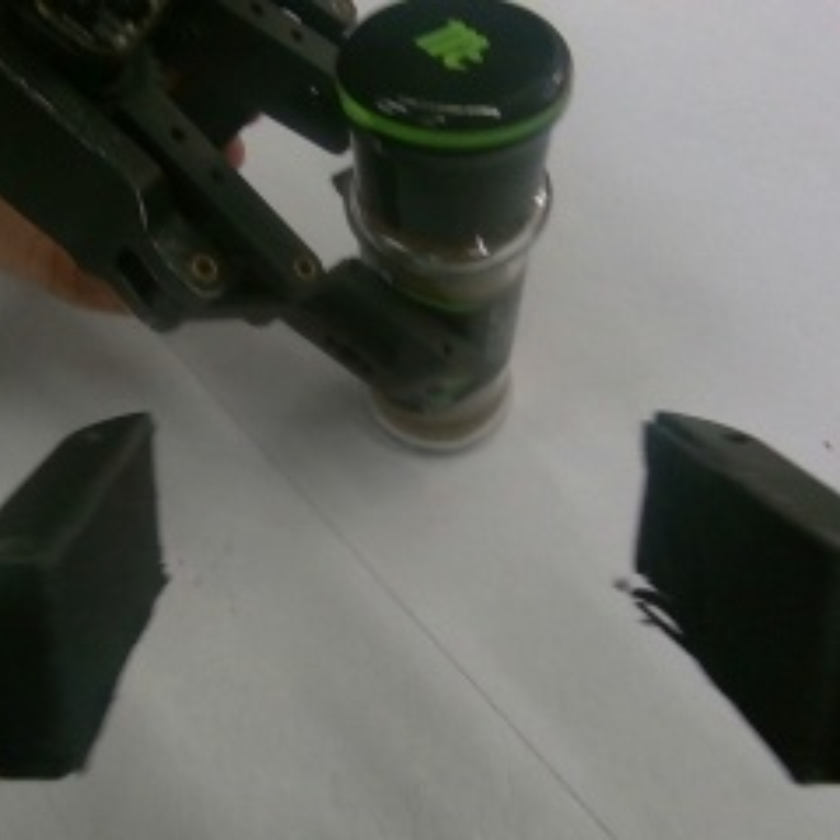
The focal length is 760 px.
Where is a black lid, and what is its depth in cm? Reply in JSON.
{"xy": [453, 64], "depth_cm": 12.8}
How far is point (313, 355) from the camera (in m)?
0.232
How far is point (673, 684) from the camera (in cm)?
17.5
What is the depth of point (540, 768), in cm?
16.8
